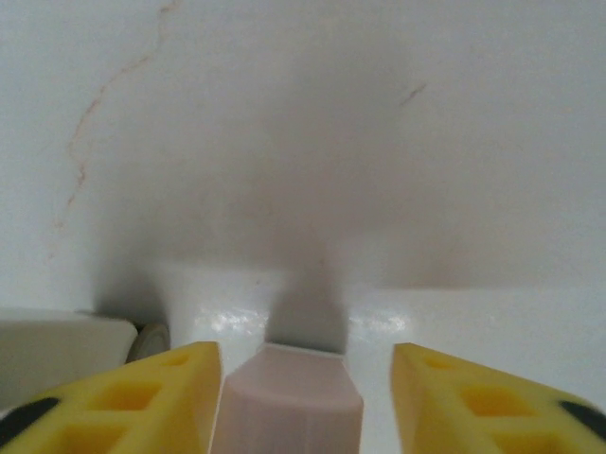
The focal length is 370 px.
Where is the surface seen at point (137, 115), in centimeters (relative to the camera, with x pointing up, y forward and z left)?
(3.0, 10.0, 4.4)

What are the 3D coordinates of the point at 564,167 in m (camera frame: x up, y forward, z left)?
(0.015, 0.093, -0.067)

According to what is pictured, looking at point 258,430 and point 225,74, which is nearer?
point 258,430

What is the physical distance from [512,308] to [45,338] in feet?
0.39

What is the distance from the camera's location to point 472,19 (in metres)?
0.08

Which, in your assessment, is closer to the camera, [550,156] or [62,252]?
[550,156]

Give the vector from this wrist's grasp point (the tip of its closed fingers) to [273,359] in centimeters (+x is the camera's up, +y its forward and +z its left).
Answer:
(-0.2, 0.5, 0.9)

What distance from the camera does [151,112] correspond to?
100 mm

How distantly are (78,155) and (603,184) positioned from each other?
0.465 ft

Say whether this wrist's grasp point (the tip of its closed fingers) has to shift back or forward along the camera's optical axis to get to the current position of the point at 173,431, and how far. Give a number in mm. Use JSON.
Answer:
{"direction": "back", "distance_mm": 31}

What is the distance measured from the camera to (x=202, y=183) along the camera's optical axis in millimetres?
105

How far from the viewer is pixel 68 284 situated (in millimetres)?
122

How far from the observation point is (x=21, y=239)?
0.12m

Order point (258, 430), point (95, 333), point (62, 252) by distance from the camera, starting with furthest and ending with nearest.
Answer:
point (62, 252), point (95, 333), point (258, 430)

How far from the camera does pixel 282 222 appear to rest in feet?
0.35

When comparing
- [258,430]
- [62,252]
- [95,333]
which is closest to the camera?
[258,430]

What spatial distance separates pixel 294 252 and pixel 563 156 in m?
0.07

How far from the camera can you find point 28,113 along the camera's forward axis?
0.339ft

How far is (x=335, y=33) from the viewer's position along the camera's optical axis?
89mm

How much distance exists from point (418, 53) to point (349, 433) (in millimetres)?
85

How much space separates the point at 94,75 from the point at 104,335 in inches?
2.69

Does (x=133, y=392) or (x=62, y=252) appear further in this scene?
(x=62, y=252)

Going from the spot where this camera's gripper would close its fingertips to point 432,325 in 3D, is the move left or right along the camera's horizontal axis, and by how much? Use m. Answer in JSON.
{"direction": "right", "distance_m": 0.038}

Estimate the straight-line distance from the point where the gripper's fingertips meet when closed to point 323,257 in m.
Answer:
0.03

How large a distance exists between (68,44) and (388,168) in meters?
0.09

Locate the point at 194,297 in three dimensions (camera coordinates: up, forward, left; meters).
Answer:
(-0.022, 0.118, 0.034)

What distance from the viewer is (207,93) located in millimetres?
96
